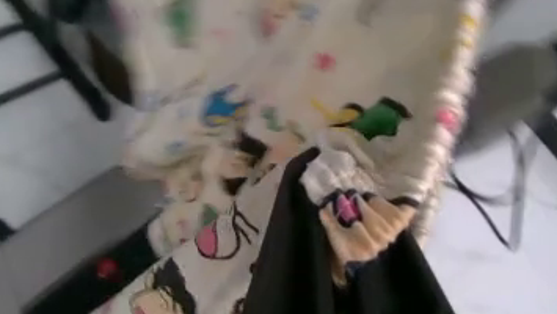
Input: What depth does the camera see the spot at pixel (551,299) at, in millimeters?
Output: 1411 mm
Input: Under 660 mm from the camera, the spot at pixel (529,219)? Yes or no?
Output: No
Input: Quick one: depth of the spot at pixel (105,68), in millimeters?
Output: 1072 mm
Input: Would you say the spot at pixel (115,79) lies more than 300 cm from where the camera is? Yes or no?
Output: No
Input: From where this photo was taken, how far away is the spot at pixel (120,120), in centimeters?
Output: 113.1 cm
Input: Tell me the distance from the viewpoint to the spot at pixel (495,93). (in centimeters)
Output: 50.1 cm
